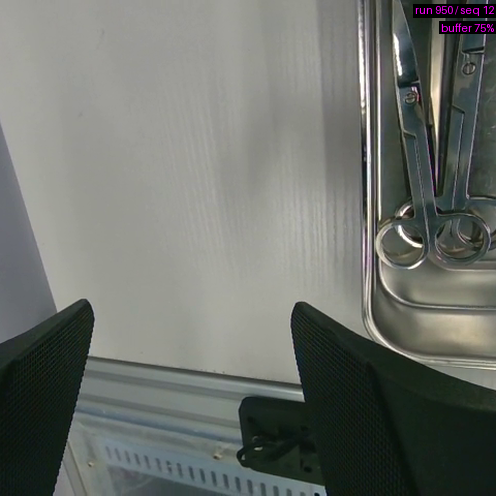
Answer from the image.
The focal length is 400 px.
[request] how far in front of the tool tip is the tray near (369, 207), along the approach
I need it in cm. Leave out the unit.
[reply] 8.1
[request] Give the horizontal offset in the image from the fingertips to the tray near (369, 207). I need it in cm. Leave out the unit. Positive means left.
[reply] -9.7
